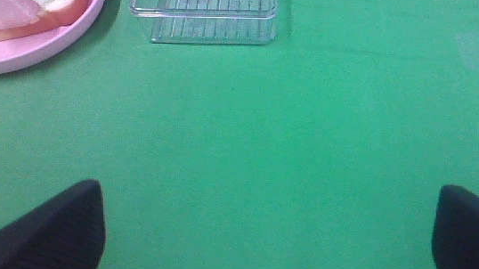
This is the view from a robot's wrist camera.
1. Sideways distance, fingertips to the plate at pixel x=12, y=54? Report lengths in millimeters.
234 to the left
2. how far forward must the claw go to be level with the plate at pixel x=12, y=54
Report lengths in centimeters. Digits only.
30.6
